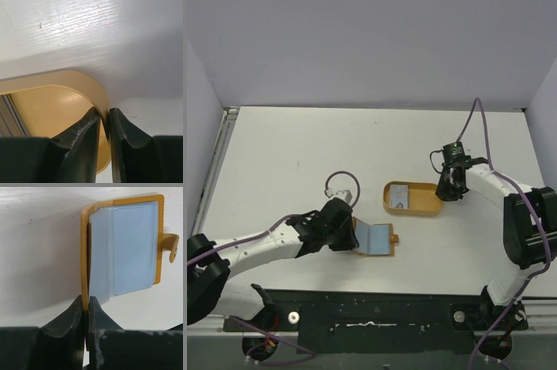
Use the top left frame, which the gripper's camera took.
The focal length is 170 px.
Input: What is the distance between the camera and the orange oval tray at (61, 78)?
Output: 0.148 m
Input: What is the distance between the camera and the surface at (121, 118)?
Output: 0.109 m
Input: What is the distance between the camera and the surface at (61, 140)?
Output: 0.075 m
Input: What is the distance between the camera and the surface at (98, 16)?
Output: 0.137 m
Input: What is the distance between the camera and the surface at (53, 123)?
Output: 0.193 m
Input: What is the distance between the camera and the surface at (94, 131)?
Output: 0.107 m
